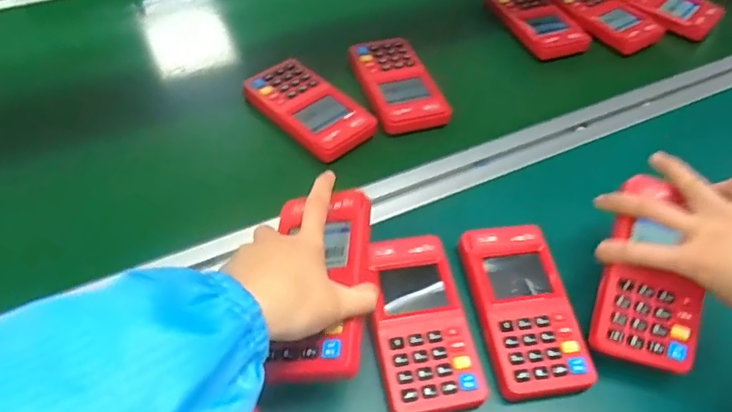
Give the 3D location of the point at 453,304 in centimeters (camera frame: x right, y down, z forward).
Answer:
(6.7, 7.6, 42.1)

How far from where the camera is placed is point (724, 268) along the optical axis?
0.357m

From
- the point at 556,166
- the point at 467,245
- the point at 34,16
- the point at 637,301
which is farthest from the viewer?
the point at 34,16

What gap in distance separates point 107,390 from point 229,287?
7.1 cm

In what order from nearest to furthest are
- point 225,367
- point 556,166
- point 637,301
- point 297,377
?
point 225,367, point 297,377, point 637,301, point 556,166

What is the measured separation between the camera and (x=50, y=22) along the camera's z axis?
0.623 m

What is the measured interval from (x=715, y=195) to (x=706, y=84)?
1.015ft

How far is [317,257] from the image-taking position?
34.2cm

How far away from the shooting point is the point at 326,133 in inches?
20.45

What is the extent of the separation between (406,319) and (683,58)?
1.724ft

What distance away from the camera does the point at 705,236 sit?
0.369 m

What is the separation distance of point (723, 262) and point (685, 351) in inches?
2.99

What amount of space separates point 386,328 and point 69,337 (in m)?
0.229

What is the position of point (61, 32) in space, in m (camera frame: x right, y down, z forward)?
(-0.341, -0.195, 0.614)

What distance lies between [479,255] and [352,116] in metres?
0.187

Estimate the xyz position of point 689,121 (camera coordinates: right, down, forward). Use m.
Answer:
(0.373, -0.098, 0.633)

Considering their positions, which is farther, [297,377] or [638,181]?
[638,181]

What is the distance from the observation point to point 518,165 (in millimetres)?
545

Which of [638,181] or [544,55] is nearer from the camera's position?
[638,181]

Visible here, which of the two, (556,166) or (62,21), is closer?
(556,166)

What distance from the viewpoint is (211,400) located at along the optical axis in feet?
0.807

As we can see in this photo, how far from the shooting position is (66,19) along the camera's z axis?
62.9cm

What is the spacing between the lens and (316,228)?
1.182ft
